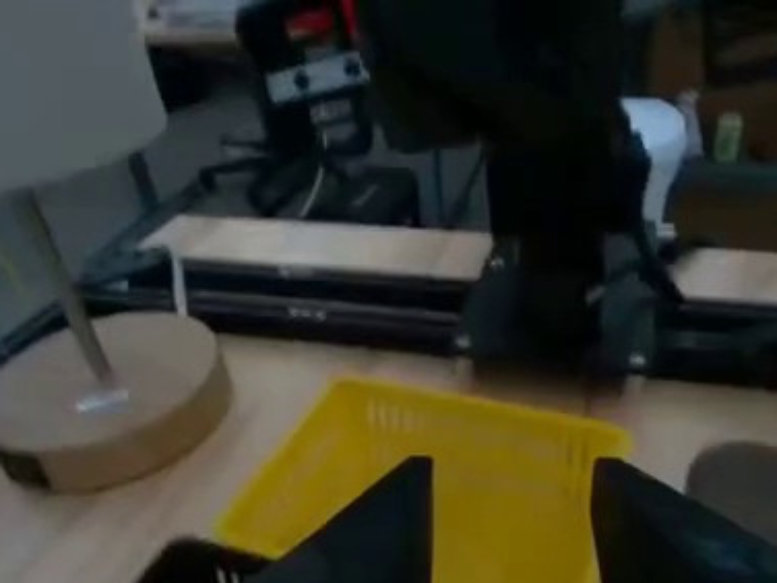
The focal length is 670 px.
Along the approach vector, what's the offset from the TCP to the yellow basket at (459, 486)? 22.4cm
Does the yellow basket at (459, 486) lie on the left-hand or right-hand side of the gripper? left
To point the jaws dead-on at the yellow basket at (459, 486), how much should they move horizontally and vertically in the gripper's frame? left by 1.3cm, then down by 12.4cm
